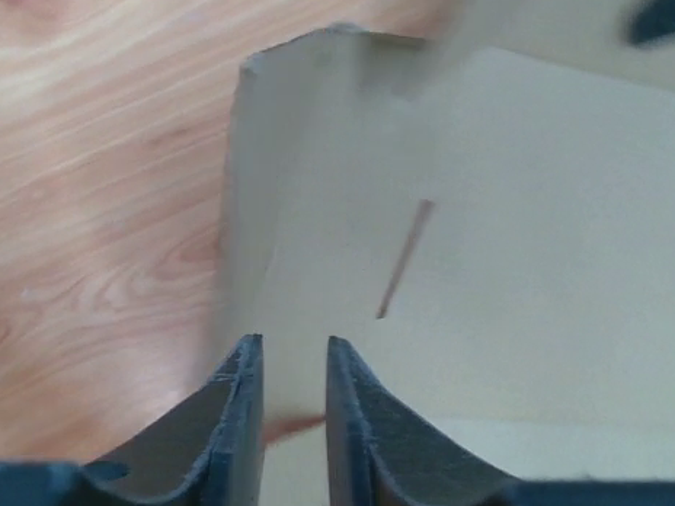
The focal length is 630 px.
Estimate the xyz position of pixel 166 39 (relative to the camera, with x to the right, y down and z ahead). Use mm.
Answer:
(-98, -122, 359)

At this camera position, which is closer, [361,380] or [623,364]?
[361,380]

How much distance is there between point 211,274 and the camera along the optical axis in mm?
357

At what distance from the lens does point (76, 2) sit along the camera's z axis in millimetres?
352

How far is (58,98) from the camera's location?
348mm

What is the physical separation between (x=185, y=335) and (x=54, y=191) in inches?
4.32

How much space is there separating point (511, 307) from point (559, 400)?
0.268 ft

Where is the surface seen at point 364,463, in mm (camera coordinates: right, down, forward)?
(3, 27, 80)

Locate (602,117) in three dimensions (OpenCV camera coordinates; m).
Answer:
(0.110, -0.056, 0.271)

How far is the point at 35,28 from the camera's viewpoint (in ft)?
1.14

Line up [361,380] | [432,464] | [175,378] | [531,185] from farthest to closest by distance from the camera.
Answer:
[175,378] → [531,185] → [361,380] → [432,464]

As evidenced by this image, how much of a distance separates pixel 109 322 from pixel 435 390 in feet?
0.61

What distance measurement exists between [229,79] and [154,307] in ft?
0.45

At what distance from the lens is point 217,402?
0.325 feet

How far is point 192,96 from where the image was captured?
1.179 ft

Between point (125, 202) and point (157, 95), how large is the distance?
0.06m

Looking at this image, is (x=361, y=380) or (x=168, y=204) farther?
(x=168, y=204)

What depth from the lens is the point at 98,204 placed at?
0.35 m

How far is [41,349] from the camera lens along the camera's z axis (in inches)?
13.42

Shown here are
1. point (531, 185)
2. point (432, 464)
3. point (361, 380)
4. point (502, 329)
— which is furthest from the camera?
point (502, 329)

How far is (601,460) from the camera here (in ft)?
1.24

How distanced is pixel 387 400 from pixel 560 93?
19.9 centimetres

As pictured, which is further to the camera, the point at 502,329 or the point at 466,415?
the point at 466,415
